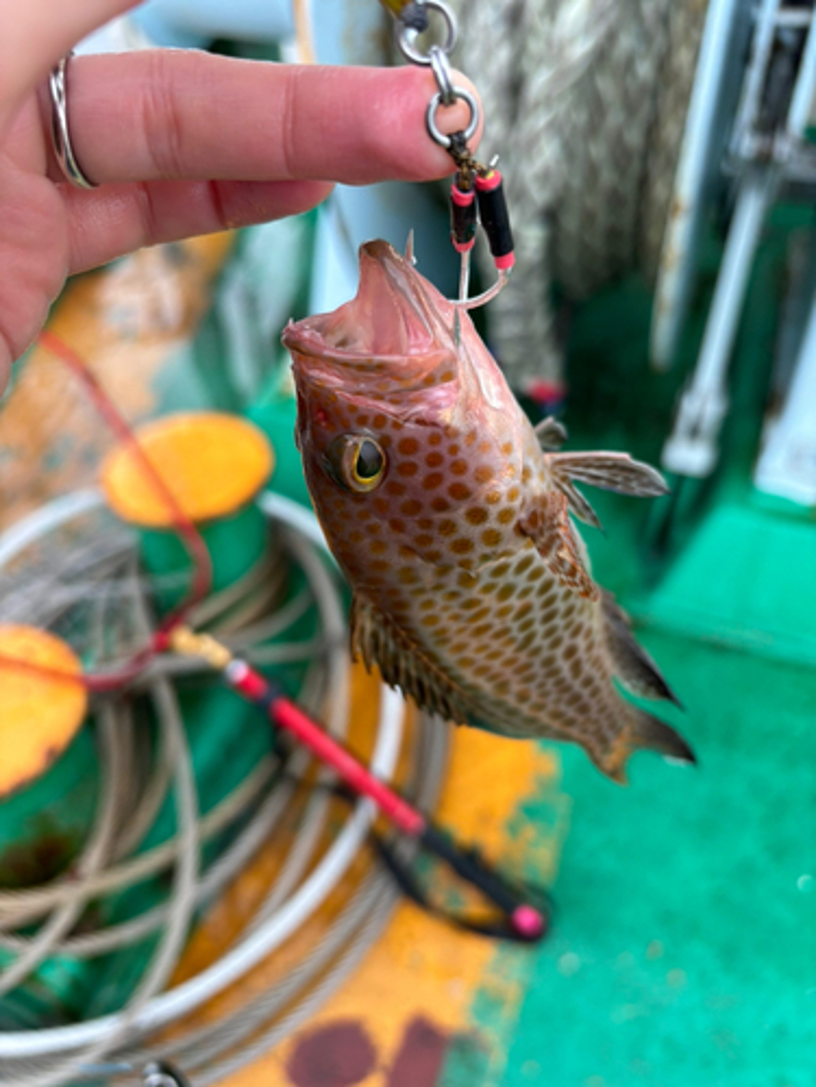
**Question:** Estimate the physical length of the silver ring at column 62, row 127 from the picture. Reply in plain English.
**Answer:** Looks like 1.9 centimetres.

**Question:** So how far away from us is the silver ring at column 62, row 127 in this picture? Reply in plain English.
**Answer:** Depth: 15.1 centimetres.

